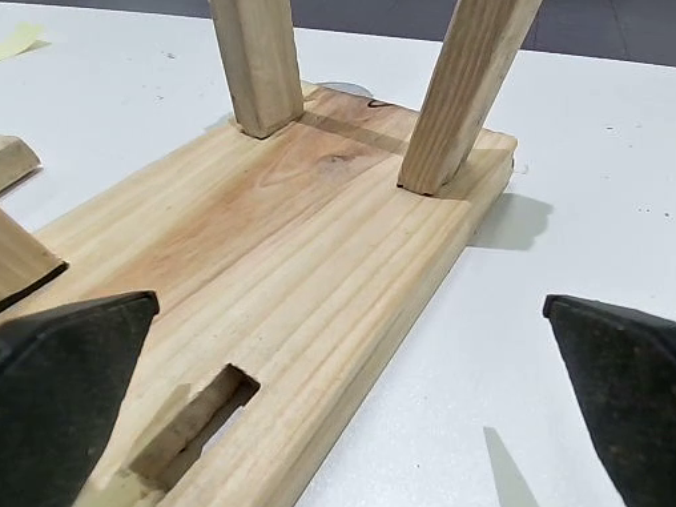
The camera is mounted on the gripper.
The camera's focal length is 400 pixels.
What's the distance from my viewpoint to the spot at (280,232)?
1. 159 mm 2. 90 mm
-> 1.
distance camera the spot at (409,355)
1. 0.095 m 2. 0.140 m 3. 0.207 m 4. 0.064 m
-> 2.
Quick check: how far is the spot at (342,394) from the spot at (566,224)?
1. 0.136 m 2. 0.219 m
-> 1.
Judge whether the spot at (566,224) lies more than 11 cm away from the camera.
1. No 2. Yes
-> 2.
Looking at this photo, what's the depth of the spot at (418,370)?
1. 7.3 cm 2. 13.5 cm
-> 2.
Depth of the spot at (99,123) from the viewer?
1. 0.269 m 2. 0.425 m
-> 1.
